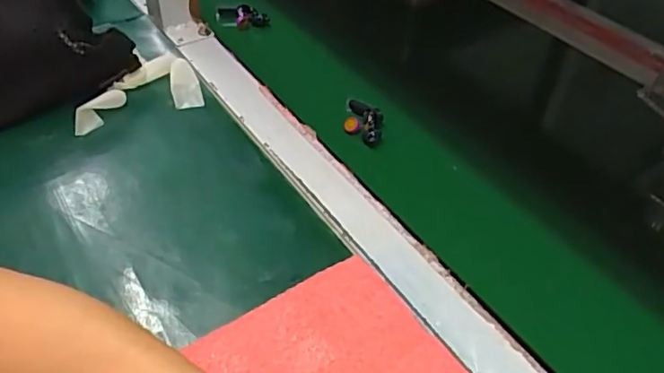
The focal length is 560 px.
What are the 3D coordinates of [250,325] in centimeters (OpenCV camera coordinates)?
(-4.5, 7.6, 30.7)

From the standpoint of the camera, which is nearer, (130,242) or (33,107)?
(130,242)

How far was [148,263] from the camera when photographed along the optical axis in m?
0.35

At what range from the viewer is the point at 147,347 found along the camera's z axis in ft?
0.78

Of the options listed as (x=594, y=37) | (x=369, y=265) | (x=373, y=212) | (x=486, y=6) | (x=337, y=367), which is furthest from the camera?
(x=486, y=6)

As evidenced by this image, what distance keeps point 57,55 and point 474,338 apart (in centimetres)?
37.2

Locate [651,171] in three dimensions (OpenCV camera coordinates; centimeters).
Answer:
(23.5, -1.1, 41.1)

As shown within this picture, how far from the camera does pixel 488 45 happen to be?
68.1 centimetres

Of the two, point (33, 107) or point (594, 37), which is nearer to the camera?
point (33, 107)

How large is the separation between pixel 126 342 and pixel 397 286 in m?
0.16

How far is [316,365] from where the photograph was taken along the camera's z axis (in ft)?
0.95

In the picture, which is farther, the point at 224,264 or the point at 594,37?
the point at 594,37

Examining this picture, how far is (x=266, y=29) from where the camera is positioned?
57.9cm

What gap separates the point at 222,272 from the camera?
1.135 ft

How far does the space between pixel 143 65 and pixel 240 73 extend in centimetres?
8.3

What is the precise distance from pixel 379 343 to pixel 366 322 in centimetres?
1.4

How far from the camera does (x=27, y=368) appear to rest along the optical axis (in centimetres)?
23.4

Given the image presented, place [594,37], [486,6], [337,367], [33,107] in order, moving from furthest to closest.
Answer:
[486,6]
[594,37]
[33,107]
[337,367]

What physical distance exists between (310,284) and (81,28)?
30.7cm

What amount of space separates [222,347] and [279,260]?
72 millimetres

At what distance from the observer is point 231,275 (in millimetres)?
344

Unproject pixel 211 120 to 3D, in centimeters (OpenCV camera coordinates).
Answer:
(-9.9, -5.4, 45.8)

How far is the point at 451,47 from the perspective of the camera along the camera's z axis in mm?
687
